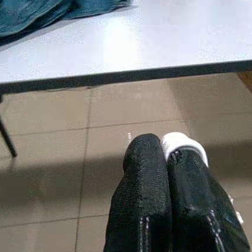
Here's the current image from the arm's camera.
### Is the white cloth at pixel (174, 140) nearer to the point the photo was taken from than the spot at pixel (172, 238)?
no

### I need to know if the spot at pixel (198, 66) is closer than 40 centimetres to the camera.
yes

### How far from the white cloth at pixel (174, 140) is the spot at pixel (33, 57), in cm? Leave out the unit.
32.1

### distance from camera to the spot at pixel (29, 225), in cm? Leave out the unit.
88.7

